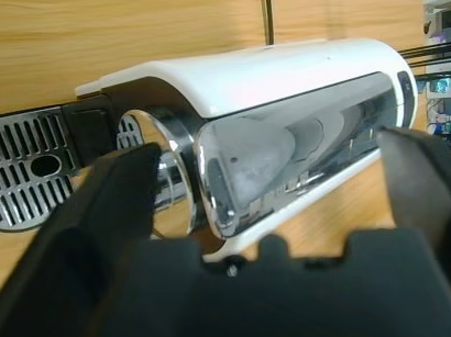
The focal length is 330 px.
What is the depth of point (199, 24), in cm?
36.0
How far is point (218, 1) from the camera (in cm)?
37.5
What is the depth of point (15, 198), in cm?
23.3
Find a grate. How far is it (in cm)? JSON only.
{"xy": [12, 161], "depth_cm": 23.0}
